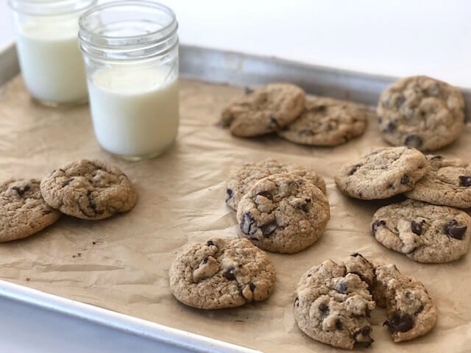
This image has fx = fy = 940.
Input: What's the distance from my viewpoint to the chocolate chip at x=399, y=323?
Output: The chocolate chip at x=399, y=323 sits about 21.8 in away.
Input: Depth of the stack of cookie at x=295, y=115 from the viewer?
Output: That's 28.7 in.
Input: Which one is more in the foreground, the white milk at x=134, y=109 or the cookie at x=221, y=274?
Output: The cookie is closer.
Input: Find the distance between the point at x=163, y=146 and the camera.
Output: I'd estimate 28.0 in.
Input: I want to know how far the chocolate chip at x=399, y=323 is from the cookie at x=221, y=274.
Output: approx 4.4 in
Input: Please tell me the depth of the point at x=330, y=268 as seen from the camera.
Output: Close to 22.7 in.
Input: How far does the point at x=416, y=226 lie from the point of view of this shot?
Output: 23.9 in from the camera.
